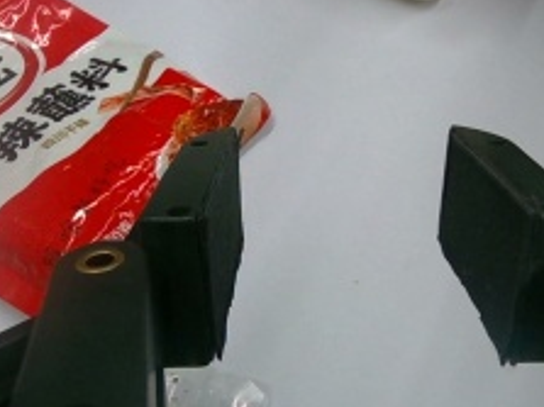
Given the spot at pixel (89, 98) and the spot at pixel (435, 347), return the one farther from the camera.
Looks like the spot at pixel (89, 98).
Judging from the image, how far is the spot at pixel (250, 76) from the spot at pixel (171, 244), in inches? No need to be exact.
About 9 inches.
distance from camera to the spot at pixel (171, 244), in inches? No need to be exact.
I'd estimate 3 inches.
How far off is the spot at pixel (515, 354) from whoever took this picture, in inches? No need to be exact.
Maybe 3 inches.
Depth of the spot at pixel (20, 130) from the viewer, in inches? No need to be exact.
The spot at pixel (20, 130) sits about 10 inches away.
Of the spot at pixel (281, 205) and the spot at pixel (250, 76), which one is farther from the camera?
The spot at pixel (250, 76) is the farther one.
